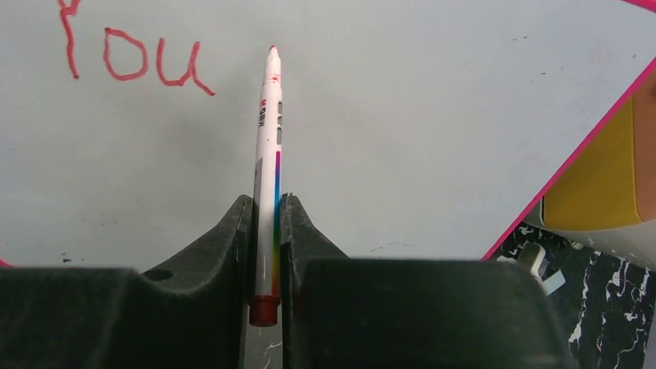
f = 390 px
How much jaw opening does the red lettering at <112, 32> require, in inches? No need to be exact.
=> 1 in.
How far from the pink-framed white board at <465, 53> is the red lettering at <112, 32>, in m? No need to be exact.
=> 0.20 m.
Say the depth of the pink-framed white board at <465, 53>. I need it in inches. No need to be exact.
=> 9 in.
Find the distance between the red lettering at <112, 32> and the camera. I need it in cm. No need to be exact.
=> 20 cm.
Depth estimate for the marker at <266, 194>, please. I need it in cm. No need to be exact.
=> 14 cm.
